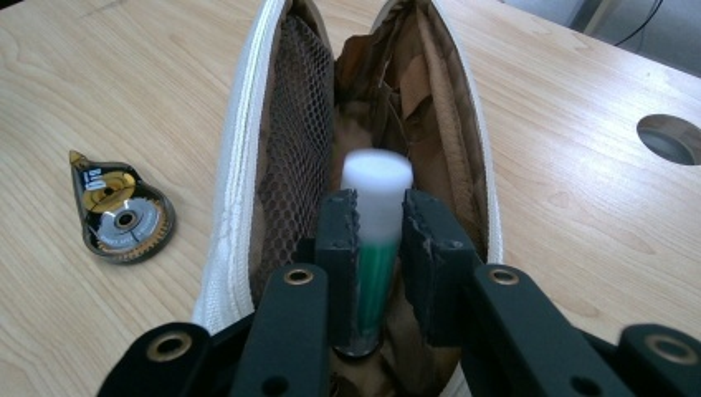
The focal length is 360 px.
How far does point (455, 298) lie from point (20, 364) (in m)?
0.22

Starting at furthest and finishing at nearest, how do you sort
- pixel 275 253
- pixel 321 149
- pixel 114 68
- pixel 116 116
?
pixel 114 68, pixel 116 116, pixel 321 149, pixel 275 253

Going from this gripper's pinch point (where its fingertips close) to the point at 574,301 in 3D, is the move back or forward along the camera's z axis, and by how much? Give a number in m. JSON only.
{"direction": "forward", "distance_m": 0.083}

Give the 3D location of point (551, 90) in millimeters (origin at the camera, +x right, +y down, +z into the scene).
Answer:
(162, -87, 287)

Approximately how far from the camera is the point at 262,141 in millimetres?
110

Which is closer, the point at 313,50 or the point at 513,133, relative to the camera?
the point at 313,50

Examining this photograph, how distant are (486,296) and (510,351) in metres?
0.01

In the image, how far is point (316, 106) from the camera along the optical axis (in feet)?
0.64

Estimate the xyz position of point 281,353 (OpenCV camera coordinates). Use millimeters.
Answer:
(-10, 22, 52)

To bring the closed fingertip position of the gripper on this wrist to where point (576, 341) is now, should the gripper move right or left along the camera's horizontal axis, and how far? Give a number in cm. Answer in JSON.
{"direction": "right", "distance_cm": 2.5}

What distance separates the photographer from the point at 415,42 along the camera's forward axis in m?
0.18

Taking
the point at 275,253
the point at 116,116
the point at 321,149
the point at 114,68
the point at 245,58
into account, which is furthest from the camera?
the point at 114,68

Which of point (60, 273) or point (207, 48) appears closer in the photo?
point (60, 273)

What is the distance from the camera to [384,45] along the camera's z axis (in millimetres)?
223

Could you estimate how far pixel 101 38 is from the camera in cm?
32.5

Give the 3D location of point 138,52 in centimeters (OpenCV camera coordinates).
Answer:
(-18.6, -12.9, 31.4)

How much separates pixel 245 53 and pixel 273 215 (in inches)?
3.07

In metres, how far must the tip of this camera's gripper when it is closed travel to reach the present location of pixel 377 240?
0.01

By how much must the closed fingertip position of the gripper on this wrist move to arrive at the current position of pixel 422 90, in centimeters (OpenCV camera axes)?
(2.3, -5.4, 4.6)

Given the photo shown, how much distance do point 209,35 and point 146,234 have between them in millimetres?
209

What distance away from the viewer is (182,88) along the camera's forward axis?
0.949ft

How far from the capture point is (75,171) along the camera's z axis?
0.754 ft

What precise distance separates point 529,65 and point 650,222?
0.511 feet

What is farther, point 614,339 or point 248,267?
point 614,339

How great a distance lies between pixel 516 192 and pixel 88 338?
10.33 inches

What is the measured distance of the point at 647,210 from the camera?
226 millimetres

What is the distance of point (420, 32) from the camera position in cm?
17.0
